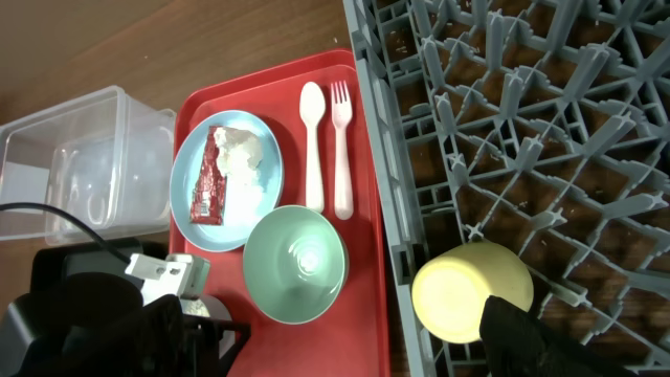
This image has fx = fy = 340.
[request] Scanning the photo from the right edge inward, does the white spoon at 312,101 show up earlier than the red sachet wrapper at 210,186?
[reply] yes
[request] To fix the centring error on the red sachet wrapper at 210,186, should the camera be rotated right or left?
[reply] left
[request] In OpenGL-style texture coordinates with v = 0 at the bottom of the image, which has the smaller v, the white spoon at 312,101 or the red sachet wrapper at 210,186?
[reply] the red sachet wrapper
